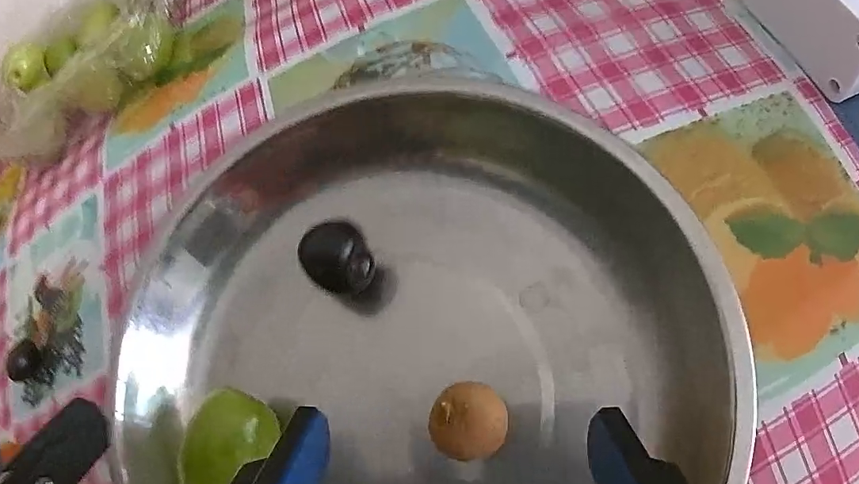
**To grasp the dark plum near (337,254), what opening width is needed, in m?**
That'd be about 0.024 m.

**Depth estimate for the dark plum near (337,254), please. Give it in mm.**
The dark plum near (337,254) sits about 164 mm away.

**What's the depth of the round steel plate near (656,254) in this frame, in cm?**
14.7 cm or so.

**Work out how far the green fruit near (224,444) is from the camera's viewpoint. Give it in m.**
It's 0.144 m away.

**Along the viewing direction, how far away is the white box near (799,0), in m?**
0.157 m.

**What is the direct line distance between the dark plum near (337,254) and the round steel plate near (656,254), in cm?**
Somewhere around 10.6 cm.

